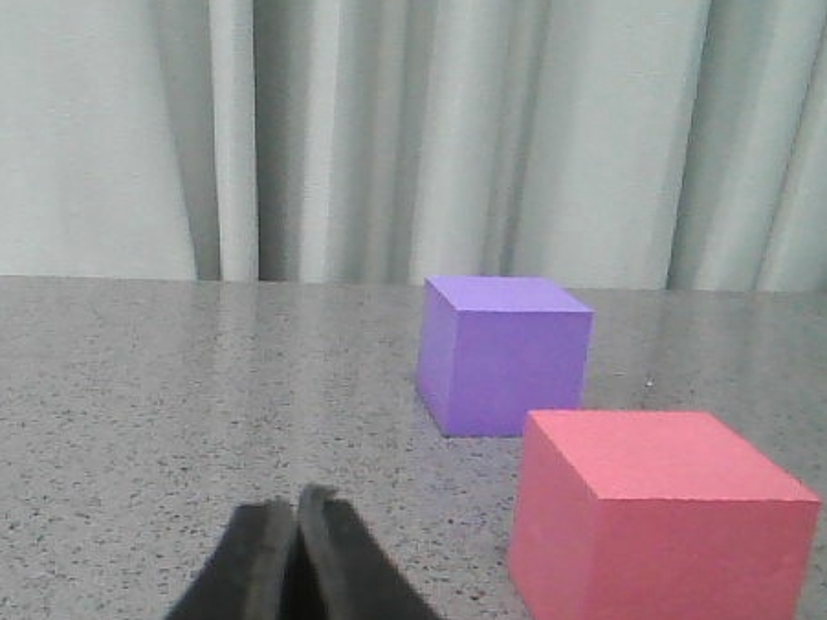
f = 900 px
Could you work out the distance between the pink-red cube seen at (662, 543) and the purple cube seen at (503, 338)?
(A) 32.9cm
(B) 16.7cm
B
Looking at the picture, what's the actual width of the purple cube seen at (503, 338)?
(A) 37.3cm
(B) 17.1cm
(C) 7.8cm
C
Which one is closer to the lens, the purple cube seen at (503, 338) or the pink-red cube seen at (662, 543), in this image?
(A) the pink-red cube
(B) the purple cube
A
